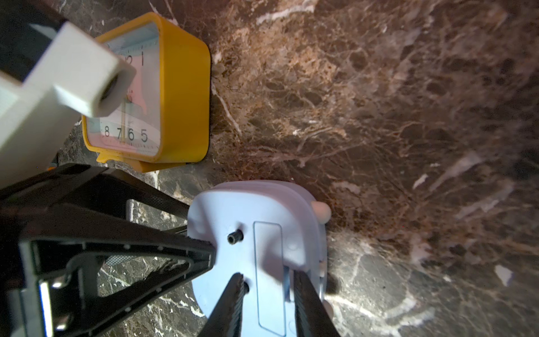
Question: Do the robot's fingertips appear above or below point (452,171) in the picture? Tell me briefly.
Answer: The robot's fingertips appear below point (452,171) in the picture.

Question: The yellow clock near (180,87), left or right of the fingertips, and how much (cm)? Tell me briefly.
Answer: 6.5 centimetres left, roughly.

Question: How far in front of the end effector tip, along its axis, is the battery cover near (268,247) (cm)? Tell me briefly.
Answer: 1.0 centimetres ahead.

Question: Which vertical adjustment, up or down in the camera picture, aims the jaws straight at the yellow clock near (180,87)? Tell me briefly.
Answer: In the picture, up.

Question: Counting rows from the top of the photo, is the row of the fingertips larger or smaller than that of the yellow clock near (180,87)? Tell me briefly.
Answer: The row number is larger for the fingertips.

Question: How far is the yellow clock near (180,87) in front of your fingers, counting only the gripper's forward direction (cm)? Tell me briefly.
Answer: Roughly 8.7 centimetres ahead of the tips.

